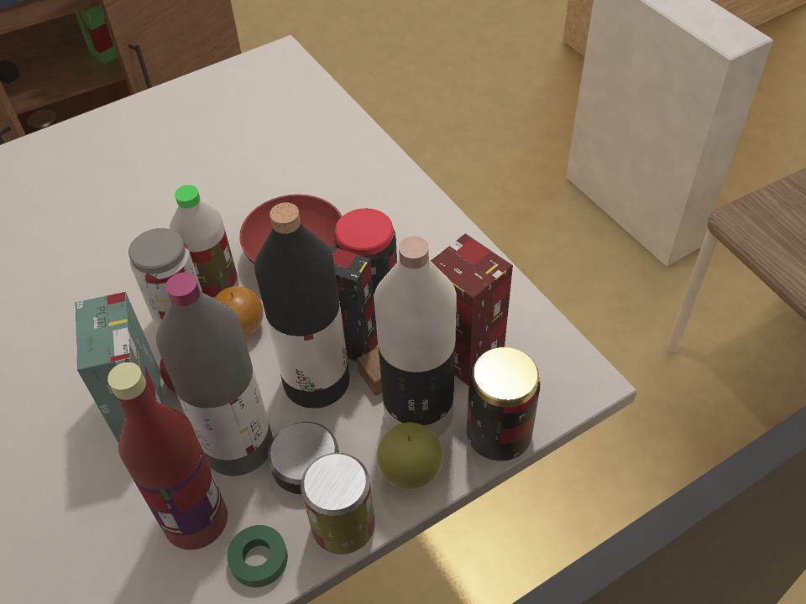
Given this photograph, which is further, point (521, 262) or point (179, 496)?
point (521, 262)

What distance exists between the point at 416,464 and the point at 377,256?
30.3 cm

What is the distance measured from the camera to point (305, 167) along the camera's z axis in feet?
4.621

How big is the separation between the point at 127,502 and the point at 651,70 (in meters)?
1.577

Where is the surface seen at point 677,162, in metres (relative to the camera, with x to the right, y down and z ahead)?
(0.669, -0.340, 2.121)

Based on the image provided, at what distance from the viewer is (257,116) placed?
149.4cm

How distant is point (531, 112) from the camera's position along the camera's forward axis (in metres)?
2.775

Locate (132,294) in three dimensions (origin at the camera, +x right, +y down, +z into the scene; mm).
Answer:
(-388, -11, 1251)

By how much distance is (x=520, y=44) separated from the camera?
300.5 centimetres

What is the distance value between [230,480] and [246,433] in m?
0.091

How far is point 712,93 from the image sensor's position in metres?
1.923

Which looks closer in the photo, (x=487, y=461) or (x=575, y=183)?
(x=487, y=461)

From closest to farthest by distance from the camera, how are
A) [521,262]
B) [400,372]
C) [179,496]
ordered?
[179,496], [400,372], [521,262]

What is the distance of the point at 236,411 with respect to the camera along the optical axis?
0.964 m

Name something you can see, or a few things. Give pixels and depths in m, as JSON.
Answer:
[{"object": "jar", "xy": [502, 403], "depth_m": 0.965}, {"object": "can", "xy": [338, 502], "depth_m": 0.917}]

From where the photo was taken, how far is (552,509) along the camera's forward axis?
6.302 feet

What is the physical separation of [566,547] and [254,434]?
1061 mm

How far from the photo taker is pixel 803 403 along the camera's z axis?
2072mm
